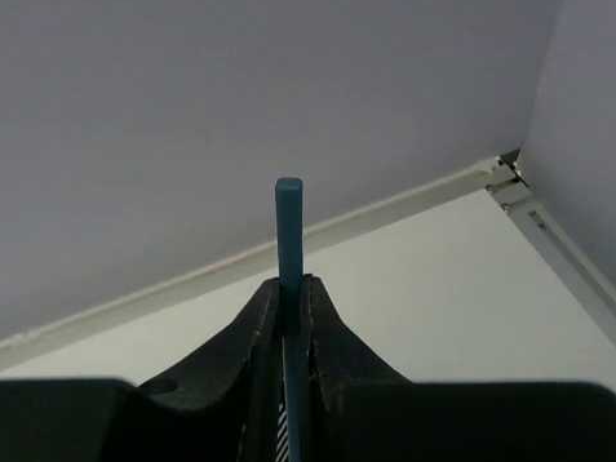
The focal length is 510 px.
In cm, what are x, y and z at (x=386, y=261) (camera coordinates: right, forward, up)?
(7.6, 49.4, -2.9)

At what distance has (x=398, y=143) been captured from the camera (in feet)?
1.64

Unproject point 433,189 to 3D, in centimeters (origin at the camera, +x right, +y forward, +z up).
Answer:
(13.6, 55.2, 4.6)

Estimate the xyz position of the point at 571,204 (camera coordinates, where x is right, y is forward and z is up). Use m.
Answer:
(0.263, 0.505, 0.027)

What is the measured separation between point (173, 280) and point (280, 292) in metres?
0.41

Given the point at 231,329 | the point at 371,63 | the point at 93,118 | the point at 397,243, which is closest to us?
the point at 231,329

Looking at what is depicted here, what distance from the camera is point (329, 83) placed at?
41.5cm

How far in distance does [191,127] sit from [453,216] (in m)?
0.27

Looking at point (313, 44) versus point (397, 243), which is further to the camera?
point (397, 243)

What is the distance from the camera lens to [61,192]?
1.339 feet

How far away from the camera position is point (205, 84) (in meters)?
0.38

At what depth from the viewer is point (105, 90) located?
353mm

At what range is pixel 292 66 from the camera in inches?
15.35

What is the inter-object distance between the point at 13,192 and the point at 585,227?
0.51m

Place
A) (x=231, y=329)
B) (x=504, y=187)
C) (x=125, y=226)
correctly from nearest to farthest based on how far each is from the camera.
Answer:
(x=231, y=329)
(x=125, y=226)
(x=504, y=187)

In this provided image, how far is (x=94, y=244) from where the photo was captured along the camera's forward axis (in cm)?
46.3

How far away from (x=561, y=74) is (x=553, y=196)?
0.13 meters

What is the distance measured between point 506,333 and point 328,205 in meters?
0.21

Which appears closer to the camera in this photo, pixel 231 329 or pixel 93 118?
pixel 231 329

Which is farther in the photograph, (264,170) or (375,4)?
(264,170)

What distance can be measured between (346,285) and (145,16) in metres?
0.28

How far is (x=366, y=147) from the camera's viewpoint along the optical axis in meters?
0.49

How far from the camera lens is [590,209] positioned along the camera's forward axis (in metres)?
0.48
